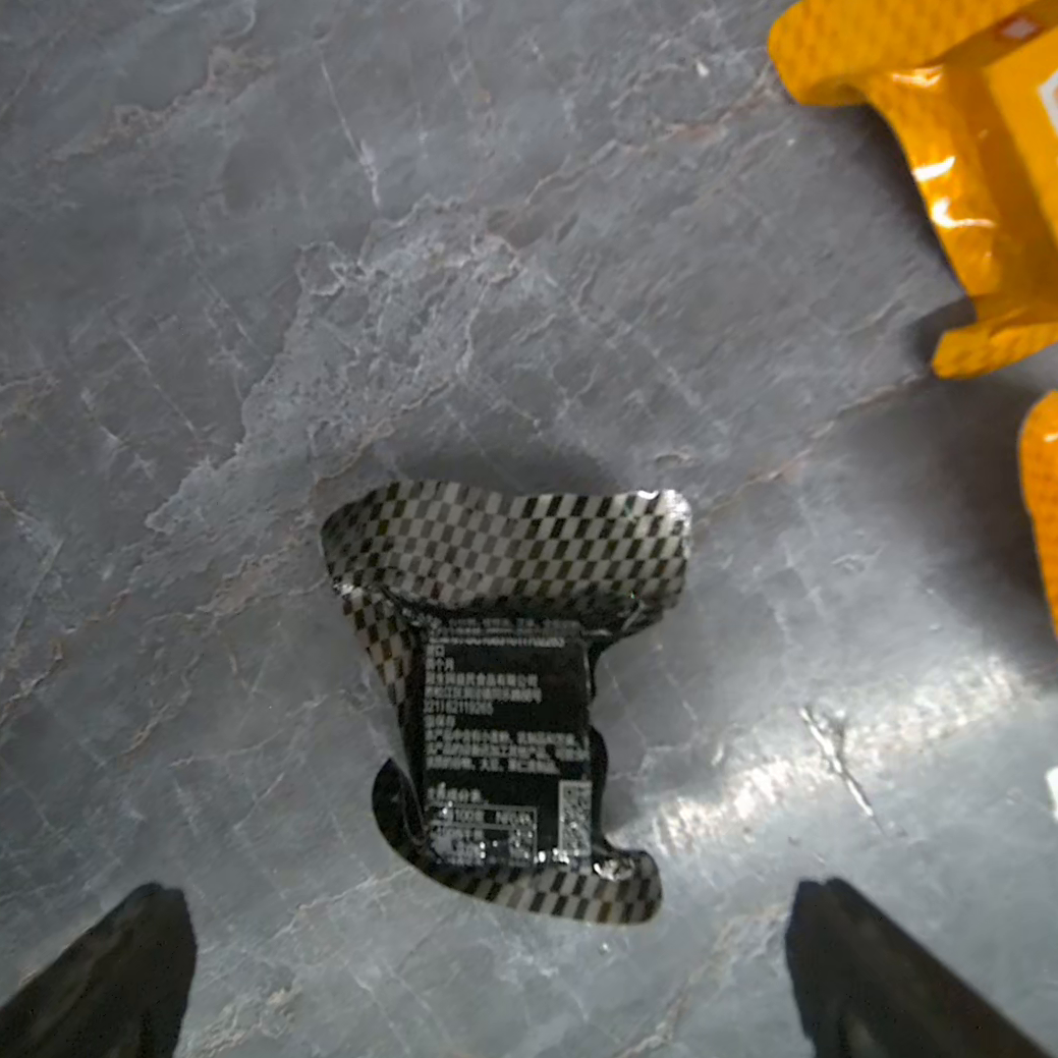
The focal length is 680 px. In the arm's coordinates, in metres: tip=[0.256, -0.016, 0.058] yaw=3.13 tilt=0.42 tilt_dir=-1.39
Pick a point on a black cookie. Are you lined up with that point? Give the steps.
Black cookie: at (506, 713)
Going straight down, the gripper lands at: (503, 796)
Offset right in the image ≈ 0.000 m
Offset up in the image ≈ 0.014 m
Image right, in the arm's axes = (cos(yaw), sin(yaw)) = (cos(3.13), sin(3.13)) = (-1.000, 0.012)
Image up, in the arm's axes = (-sin(yaw), cos(yaw)) = (-0.012, -1.000)
Move = offset right · image right + offset up · image up = 0.000 · (-1.000, 0.012) + 0.014 · (-0.012, -1.000) = (0.000, -0.014) m
Target = tip + move = (0.256, -0.016) + (0.000, -0.014) = (0.256, -0.030) m
Length of the move = √(0.000² + (-0.014)²) = 0.014 m
Lined up (within 0.02 m)? 0.014 < 0.02, so yes
